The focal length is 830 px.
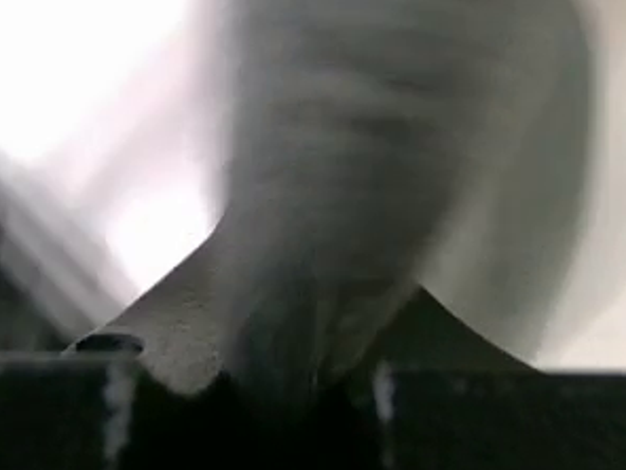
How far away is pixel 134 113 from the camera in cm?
50.2

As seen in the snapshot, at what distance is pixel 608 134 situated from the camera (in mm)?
450

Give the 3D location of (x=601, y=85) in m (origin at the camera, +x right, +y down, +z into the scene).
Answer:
(0.162, -0.086, 0.456)

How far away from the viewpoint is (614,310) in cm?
42.7

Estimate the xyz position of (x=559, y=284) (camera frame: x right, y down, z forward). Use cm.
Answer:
(12.8, 2.3, 43.3)

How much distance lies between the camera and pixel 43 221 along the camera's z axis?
494mm

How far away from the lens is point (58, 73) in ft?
1.70

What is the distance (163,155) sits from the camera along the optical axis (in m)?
0.49

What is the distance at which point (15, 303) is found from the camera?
373 millimetres

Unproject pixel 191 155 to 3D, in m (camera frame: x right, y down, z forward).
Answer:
(-0.073, -0.051, 0.489)

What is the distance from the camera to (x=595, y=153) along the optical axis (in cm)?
44.8

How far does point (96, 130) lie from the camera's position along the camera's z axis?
1.654 feet
